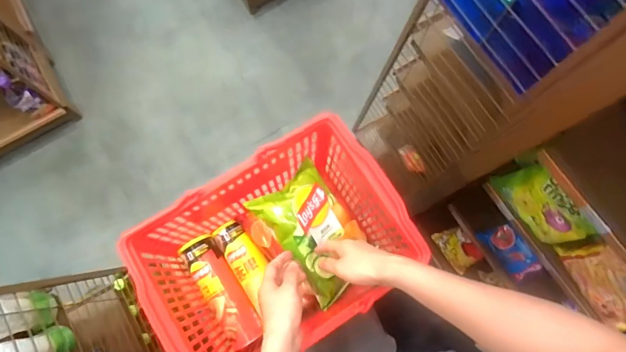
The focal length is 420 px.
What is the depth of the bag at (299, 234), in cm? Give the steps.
Edges: (251, 199), (331, 305)
Actual size ~ 23.9 cm
Apparent size = sqrt((331 - 251)**2 + (305 - 199)**2) = 133 px
Depth = focal length * actual size / apparent size = 420 * 23.9 / 133 = 75.5 cm
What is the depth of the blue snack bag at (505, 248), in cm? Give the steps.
Edges: (475, 234), (543, 268)
Actual size ~ 19.0 cm
Apparent size = sqrt((543 - 475)**2 + (268 - 234)**2) = 76 px
Depth = focal length * actual size / apparent size = 420 * 19.0 / 76 = 105.0 cm
